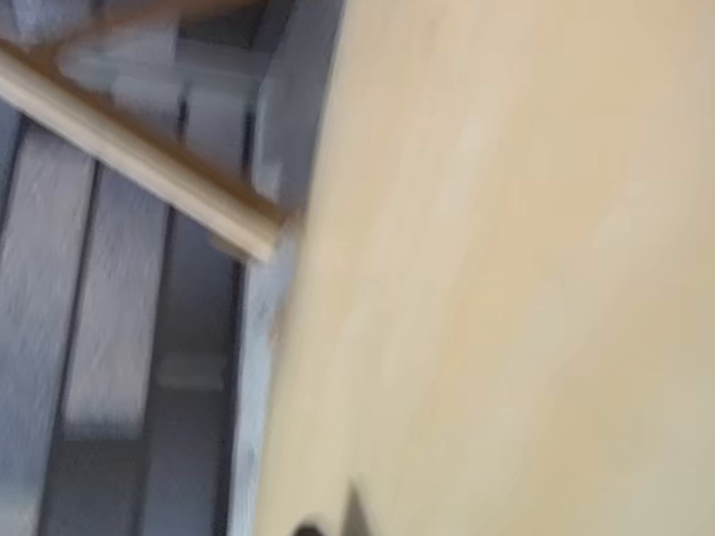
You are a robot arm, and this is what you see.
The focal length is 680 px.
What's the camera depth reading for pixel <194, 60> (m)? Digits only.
0.853
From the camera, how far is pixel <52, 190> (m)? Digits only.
0.776
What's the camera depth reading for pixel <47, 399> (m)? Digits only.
0.750
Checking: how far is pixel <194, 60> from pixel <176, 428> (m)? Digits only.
0.419
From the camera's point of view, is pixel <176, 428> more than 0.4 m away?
Yes
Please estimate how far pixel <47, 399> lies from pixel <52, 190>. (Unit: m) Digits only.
0.214
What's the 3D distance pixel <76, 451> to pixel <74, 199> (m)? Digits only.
0.255
